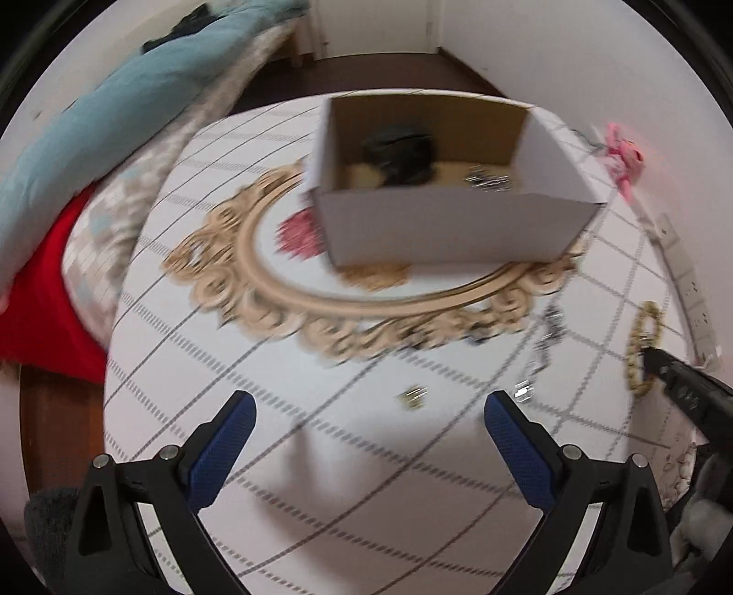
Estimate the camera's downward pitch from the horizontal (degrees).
64

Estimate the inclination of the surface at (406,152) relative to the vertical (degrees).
9

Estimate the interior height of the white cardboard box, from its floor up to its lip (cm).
6.6

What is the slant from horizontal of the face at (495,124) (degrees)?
87

